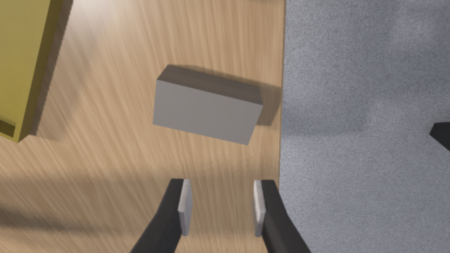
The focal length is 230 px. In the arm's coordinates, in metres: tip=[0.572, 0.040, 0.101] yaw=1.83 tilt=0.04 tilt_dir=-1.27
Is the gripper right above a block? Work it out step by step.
Block: pixel (206, 105)
Where the gripper would land: (227, 105)
Error right in the picture ~ -0.015 m
Error up in the picture ~ 0.000 m
Picture right, in the arm's axes = (cos(yaw), sin(yaw)) = (cos(1.83), sin(1.83)) = (-0.256, 0.967)
Picture up, in the arm's axes = (-sin(yaw), cos(yaw)) = (-0.967, -0.256)
Move = error right * picture right + error up * picture up = -0.015 * (-0.256, 0.967) + 0.000 * (-0.967, -0.256) = (0.004, -0.015) m
Goal = tip + move = (0.572, 0.040) + (0.004, -0.015) = (0.576, 0.025) m
Length of the move = sqrt(0.004**2 + (-0.015)**2) = 0.016 m
Lined up (within 0.02 m)? 0.016 < 0.02, so yes
